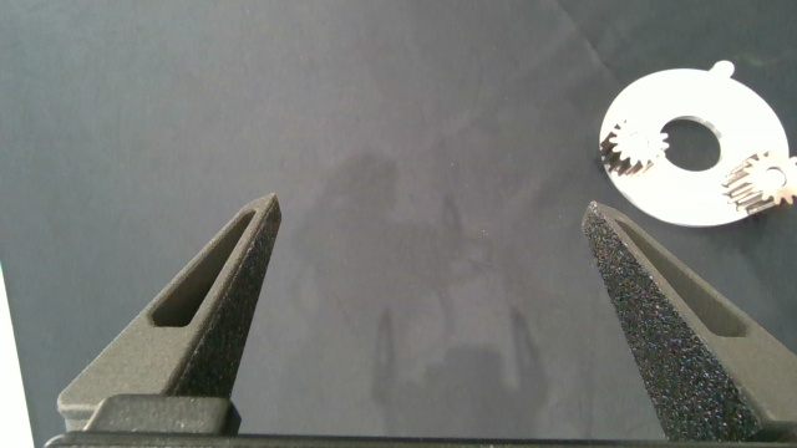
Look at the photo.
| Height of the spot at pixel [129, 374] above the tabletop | 11 inches |
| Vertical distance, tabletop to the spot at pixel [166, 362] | 10 inches |
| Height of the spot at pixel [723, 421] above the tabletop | 10 inches |
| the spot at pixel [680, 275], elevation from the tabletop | 9 inches |
